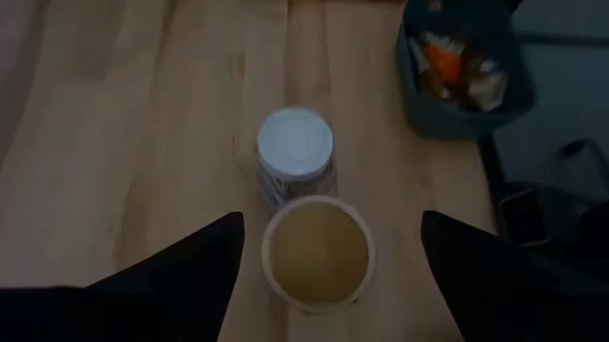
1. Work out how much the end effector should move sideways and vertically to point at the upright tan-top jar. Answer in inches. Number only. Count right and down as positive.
(-0.2, +1.4)
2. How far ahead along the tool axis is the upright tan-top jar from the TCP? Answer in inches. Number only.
1.5
